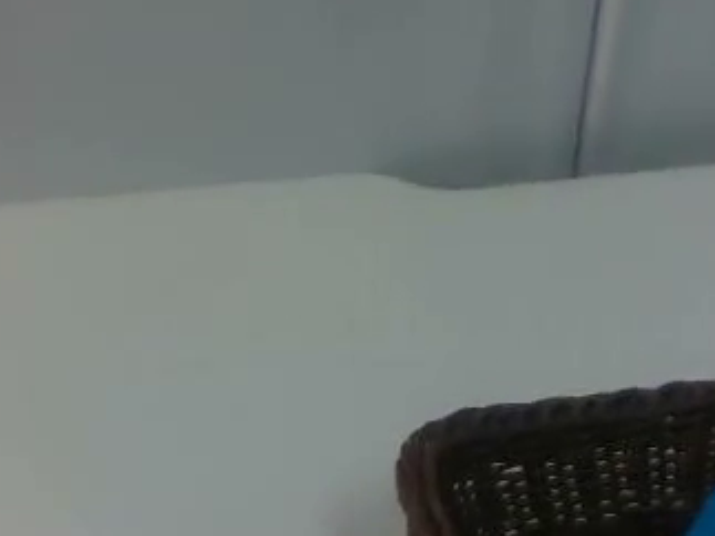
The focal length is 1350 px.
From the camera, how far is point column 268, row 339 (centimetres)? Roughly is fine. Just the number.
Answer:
68
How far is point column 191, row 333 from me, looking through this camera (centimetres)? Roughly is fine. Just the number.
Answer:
69
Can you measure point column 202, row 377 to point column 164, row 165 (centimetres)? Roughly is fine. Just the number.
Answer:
18
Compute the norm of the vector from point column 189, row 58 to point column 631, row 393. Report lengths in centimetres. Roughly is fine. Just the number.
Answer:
33
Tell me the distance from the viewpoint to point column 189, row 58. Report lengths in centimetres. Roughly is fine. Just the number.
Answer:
76
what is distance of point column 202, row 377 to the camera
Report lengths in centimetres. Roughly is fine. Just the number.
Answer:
66
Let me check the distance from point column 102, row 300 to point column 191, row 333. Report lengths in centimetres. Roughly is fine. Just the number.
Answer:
6
